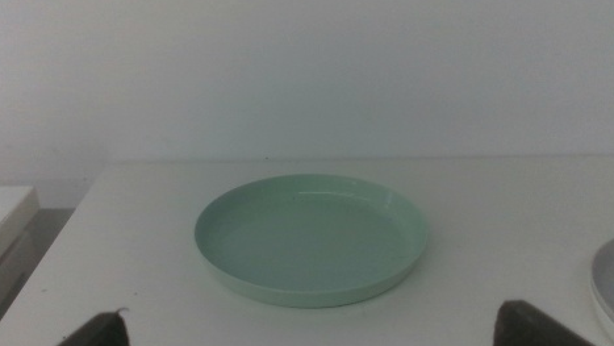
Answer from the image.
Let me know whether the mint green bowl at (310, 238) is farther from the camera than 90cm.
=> No.
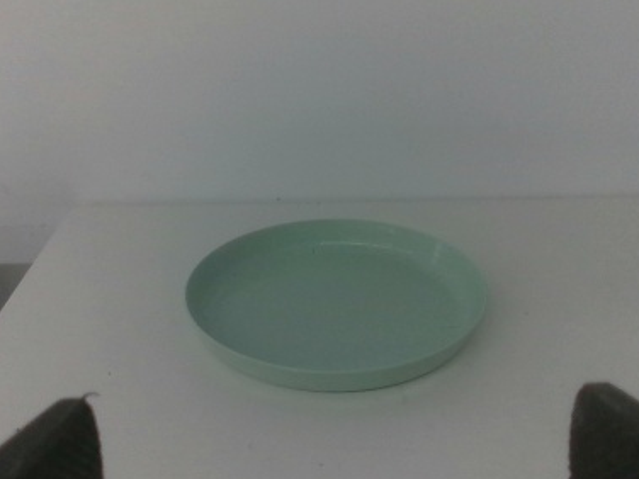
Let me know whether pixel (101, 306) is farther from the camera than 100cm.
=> No.
